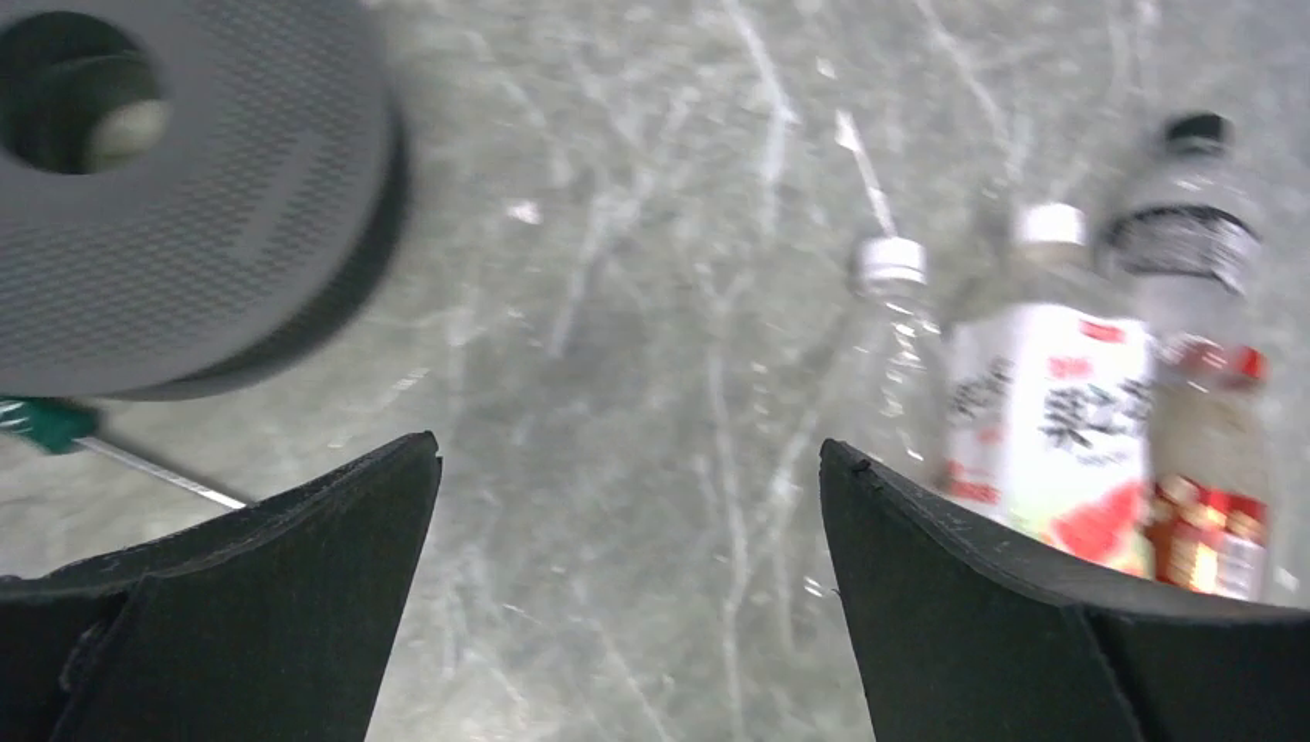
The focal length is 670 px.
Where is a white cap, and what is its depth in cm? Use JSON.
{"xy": [1052, 223], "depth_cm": 32.3}
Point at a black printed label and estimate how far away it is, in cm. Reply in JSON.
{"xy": [1185, 243], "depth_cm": 34.1}
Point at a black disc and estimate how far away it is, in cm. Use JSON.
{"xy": [193, 254], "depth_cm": 22.0}
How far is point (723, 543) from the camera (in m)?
0.326
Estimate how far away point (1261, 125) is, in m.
0.429
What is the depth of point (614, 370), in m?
0.318
